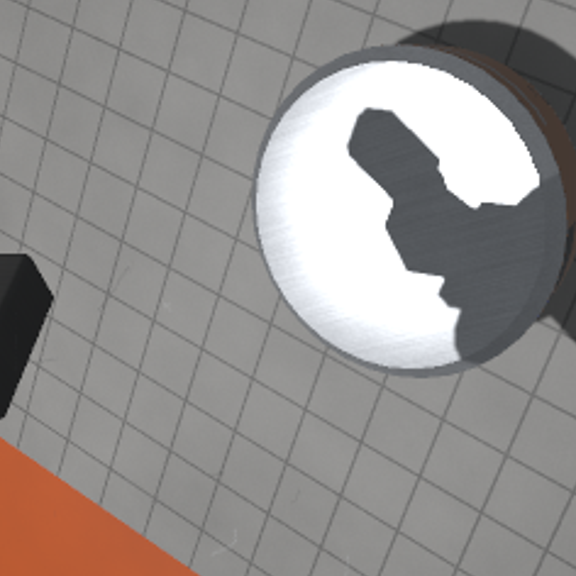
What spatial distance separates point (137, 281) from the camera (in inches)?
11.25

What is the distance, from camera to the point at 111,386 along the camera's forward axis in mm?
304

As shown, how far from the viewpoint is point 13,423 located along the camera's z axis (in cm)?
33.4

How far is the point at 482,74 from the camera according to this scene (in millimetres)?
176

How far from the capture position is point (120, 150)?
275 millimetres

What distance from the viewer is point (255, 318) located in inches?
10.46

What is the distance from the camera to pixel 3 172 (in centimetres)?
30.4

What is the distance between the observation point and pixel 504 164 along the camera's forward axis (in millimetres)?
176
